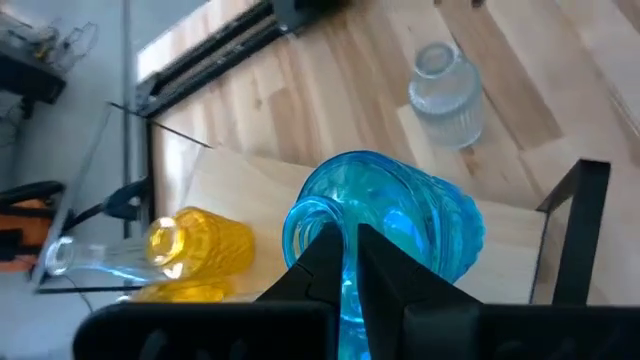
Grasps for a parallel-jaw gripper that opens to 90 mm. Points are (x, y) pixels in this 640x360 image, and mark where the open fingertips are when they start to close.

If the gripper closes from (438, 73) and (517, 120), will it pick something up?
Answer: No

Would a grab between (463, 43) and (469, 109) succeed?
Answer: Yes

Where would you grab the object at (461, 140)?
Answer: [[389, 82], [487, 99]]

